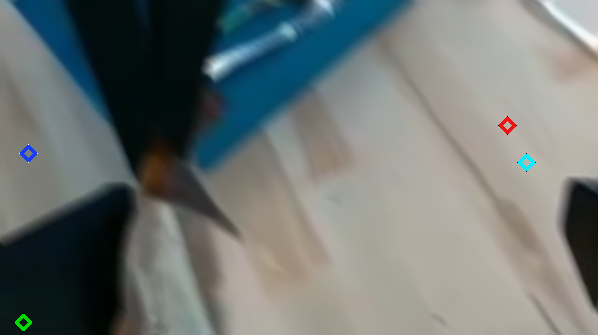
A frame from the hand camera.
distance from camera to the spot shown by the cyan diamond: 36.5 centimeters.
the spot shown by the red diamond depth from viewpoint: 37.5 centimeters.
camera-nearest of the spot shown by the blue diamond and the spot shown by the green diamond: The spot shown by the green diamond.
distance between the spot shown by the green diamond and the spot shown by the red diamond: 34.6 centimeters.
